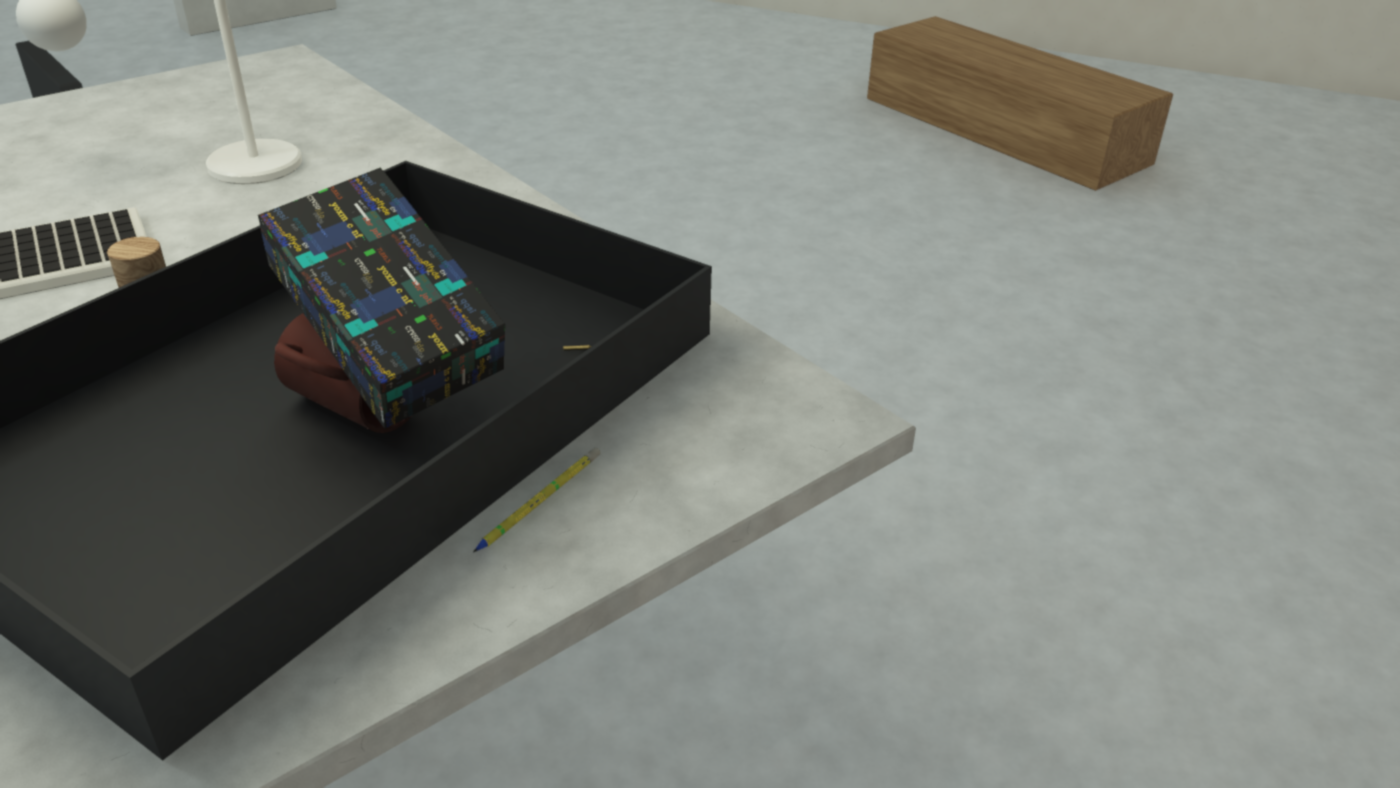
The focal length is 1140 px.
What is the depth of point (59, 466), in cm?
91.3
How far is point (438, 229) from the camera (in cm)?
125.5
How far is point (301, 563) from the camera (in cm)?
73.4
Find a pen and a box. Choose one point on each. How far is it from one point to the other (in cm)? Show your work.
Pen: at (537, 499), depth ≈ 88.6 cm
Box: at (383, 295), depth ≈ 87.4 cm
Difference in the image plane ≈ 19.6 cm
Depth difference = 88.6 - 87.4 = 1.2 cm
Distance = √(difference in the image plane² + depth difference²) = √(19.6² + 1.2²) = 19.6 cm
